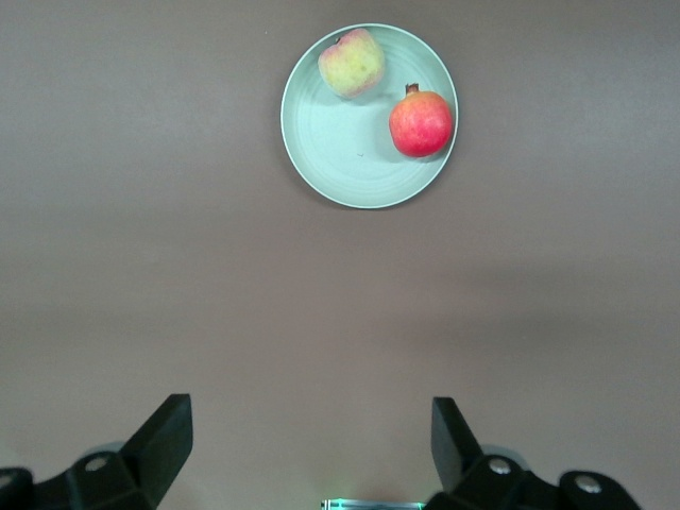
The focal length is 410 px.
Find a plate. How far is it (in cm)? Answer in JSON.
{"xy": [341, 149], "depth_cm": 55.2}
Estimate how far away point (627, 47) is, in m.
0.523
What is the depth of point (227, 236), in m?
0.585
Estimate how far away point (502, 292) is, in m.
0.594
